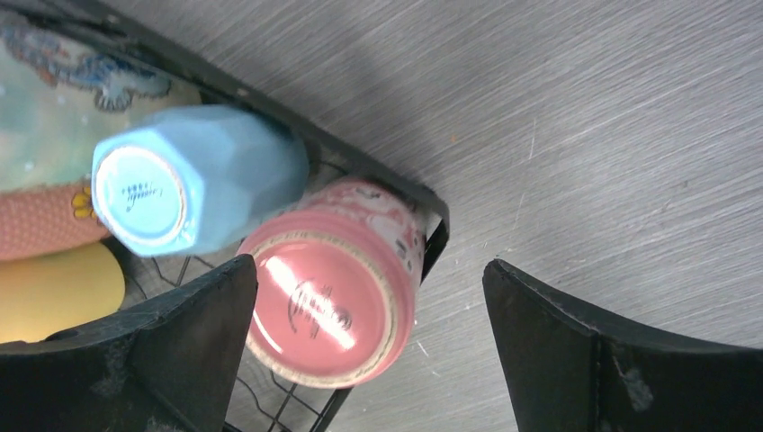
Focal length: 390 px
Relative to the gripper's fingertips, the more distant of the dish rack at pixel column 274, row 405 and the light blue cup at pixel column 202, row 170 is the dish rack.
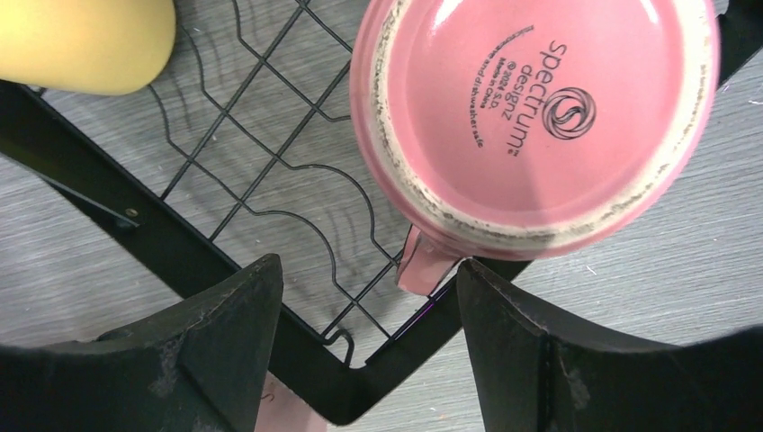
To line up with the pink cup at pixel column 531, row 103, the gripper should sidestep right.
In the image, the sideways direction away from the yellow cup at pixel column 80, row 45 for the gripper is right.
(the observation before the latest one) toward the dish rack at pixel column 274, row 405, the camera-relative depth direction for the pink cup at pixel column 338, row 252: farther
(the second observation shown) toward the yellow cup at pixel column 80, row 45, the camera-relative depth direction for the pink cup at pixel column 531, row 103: farther
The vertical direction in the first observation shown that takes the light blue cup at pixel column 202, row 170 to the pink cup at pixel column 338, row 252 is down.
